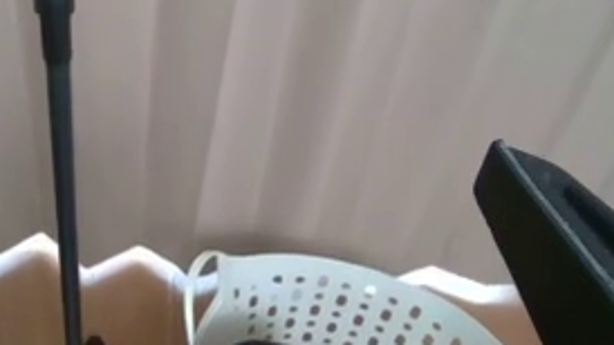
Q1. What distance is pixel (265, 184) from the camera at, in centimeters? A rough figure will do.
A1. Roughly 130 cm from the viewpoint.

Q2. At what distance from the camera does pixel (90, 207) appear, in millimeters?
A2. Roughly 1263 mm.

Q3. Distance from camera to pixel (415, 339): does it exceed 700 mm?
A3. Yes.

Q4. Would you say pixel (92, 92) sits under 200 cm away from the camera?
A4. Yes.

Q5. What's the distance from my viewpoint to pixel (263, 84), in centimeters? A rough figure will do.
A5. Close to 115 cm.

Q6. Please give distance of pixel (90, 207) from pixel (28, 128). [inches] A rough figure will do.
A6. Looks like 7 in.

